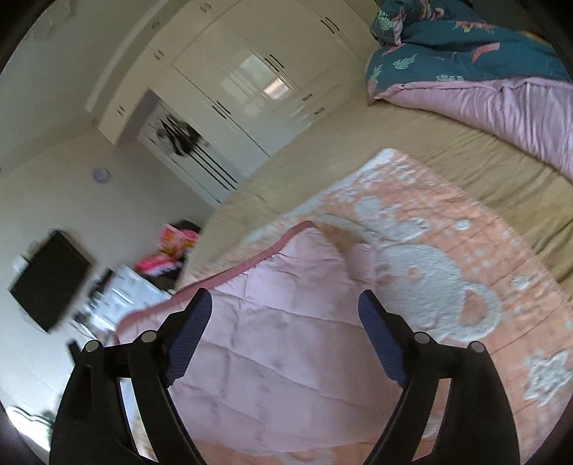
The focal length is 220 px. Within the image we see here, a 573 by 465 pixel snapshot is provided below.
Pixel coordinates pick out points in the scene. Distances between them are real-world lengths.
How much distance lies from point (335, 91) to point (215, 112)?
1.37 meters

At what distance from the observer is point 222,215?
4.472 ft

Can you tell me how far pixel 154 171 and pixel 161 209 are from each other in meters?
0.72

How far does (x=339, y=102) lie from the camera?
2.04m

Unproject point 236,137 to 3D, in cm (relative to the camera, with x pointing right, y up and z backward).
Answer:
(-56.7, 113.4, -232.8)

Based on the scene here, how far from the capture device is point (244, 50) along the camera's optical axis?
1690 millimetres

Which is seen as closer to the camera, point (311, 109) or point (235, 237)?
point (235, 237)

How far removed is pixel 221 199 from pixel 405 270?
3.42m

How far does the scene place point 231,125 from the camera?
7.350 ft

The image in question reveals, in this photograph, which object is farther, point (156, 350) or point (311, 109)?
point (311, 109)

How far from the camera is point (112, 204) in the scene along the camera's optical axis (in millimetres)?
1894

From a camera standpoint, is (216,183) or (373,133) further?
(216,183)

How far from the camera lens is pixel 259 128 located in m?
2.27

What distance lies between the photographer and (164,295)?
63.11 inches

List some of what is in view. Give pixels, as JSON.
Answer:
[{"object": "ribbed hem", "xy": [251, 265]}]

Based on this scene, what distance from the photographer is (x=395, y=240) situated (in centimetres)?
33.5

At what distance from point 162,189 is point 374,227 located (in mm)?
3077

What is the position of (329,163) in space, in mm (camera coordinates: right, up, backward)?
(159, 256, -747)
